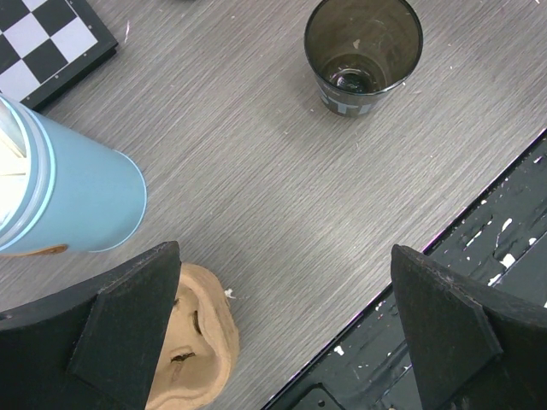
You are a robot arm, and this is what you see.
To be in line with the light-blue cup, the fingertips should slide 15.3 centimeters left.
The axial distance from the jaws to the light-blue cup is 8.7 centimeters.
